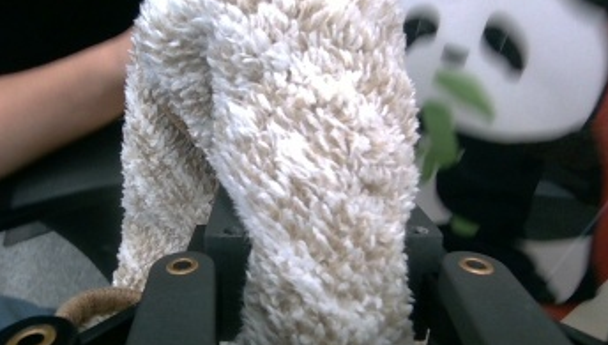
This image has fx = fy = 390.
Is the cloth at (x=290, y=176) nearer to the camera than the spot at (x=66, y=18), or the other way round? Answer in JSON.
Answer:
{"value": "cloth at (x=290, y=176)"}
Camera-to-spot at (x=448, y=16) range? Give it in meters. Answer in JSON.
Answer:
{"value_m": 0.136}
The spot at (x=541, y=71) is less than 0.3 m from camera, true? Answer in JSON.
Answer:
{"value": true}
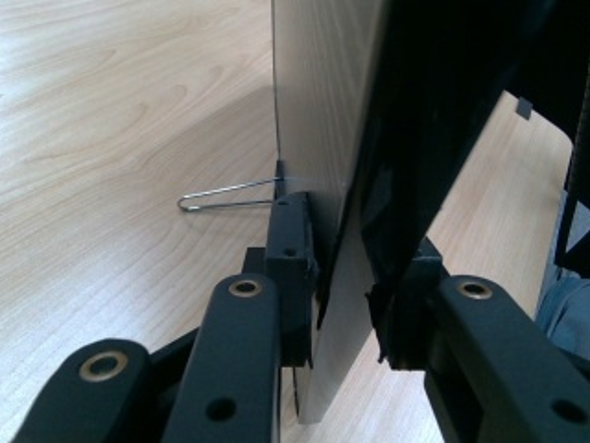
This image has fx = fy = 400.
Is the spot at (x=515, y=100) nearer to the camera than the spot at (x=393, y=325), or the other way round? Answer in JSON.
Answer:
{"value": "spot at (x=393, y=325)"}
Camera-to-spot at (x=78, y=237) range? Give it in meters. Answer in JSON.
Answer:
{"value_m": 0.239}
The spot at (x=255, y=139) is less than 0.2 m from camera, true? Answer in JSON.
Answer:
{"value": false}
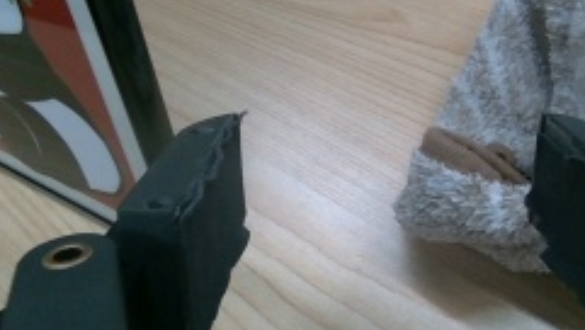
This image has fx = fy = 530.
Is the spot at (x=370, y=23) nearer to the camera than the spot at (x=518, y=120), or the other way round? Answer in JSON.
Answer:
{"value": "spot at (x=518, y=120)"}
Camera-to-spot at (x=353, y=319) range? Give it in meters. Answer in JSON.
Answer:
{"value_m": 0.184}
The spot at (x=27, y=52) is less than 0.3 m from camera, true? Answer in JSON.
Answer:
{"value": true}
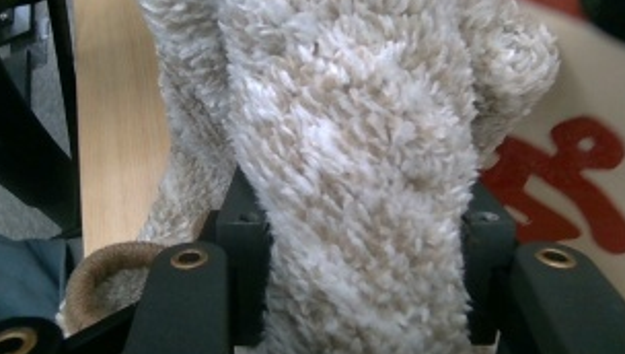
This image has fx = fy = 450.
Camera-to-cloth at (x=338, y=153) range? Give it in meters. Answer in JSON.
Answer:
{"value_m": 0.072}
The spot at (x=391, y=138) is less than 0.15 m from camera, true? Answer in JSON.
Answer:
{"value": true}
